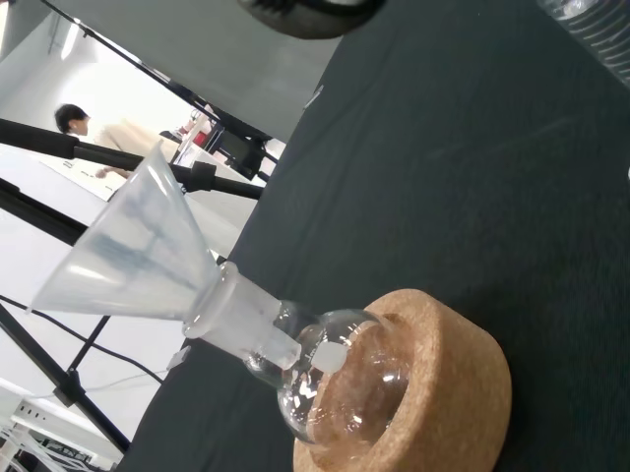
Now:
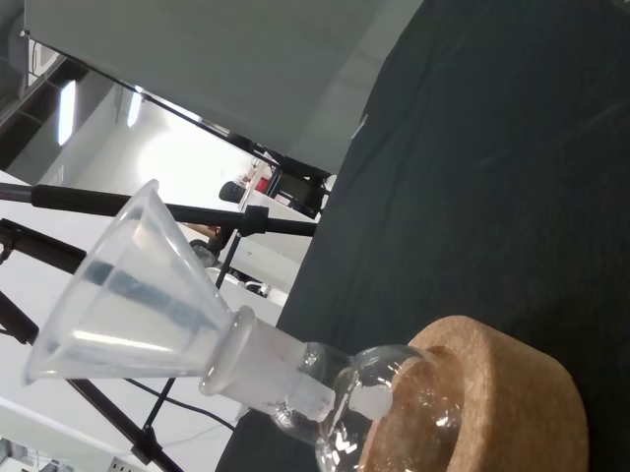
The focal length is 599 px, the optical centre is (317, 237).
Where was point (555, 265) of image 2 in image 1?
[496, 254]
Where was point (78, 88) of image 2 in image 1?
[11, 11]
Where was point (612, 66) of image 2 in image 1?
[564, 83]
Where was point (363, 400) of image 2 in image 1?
[326, 354]
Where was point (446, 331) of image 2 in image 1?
[400, 302]
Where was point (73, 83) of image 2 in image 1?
[6, 4]
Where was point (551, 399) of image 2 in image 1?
[485, 365]
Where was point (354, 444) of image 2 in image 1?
[315, 391]
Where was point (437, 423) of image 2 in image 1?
[383, 378]
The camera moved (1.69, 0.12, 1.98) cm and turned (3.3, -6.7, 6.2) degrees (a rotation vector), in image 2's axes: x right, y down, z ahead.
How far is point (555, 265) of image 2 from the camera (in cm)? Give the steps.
Match in image 1: (496, 254)
Lens distortion: small
Corrected for the turn = (496, 254) rotated by (-3.3, 6.7, -6.2) degrees = (579, 266)
Parallax in x = 579 - 555 = 24 px
Pixels from centre = 579 - 317 = 262 px
Depth = (focal length * move right - pixels from centre * move ahead) / parallax = (599 * 1.69 - 262 * 1.98) / 24 = (1012.31 - 518.76) / 24 = 493.55 / 24 = 20.6 cm
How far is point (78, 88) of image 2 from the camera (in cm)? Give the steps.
Match in image 1: (11, 11)
Lens distortion: small
Corrected for the turn = (11, 11) rotated by (-3.3, 6.7, -6.2) degrees = (80, 88)
Parallax in x = 80 - 78 = 2 px, too small to triangulate
Depth ~ 521.4 cm
